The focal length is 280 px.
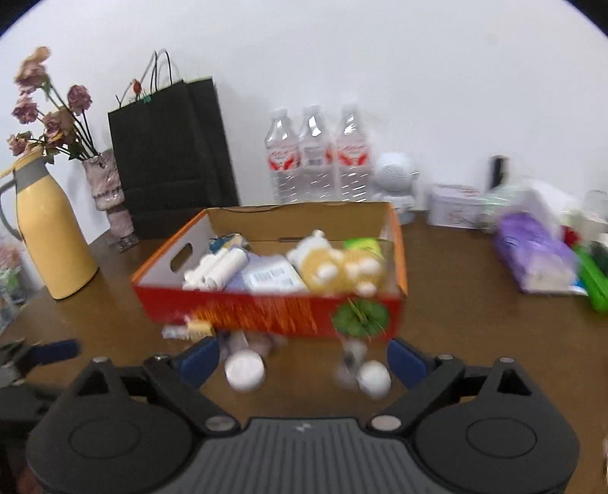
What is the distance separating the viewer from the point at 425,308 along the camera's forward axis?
325 mm

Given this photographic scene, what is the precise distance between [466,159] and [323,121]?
29.7cm

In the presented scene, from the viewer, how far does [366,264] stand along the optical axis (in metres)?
0.328

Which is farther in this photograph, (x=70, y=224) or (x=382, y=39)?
(x=70, y=224)

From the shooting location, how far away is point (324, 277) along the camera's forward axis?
12.65 inches

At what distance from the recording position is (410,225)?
0.506 m

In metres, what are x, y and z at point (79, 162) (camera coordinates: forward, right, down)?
(0.651, -0.726, -0.361)

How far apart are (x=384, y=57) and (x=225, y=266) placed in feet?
1.538

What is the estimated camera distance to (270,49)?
0.423 meters

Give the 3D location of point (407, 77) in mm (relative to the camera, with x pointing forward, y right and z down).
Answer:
(406, 194, -363)

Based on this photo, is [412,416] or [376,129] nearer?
[412,416]

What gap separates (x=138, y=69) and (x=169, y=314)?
0.614m

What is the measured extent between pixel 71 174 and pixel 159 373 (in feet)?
3.399

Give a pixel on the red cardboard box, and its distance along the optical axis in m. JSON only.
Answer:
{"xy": [266, 310], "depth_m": 0.291}

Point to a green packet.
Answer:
[363,245]

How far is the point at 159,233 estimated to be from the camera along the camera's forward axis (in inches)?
23.62

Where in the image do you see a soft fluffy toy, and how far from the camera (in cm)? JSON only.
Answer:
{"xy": [338, 266], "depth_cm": 32.8}

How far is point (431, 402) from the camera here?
0.063 m

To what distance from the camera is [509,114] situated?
0.380 meters

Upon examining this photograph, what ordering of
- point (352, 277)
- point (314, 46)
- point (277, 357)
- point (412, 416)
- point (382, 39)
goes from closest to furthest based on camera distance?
point (412, 416), point (277, 357), point (352, 277), point (382, 39), point (314, 46)
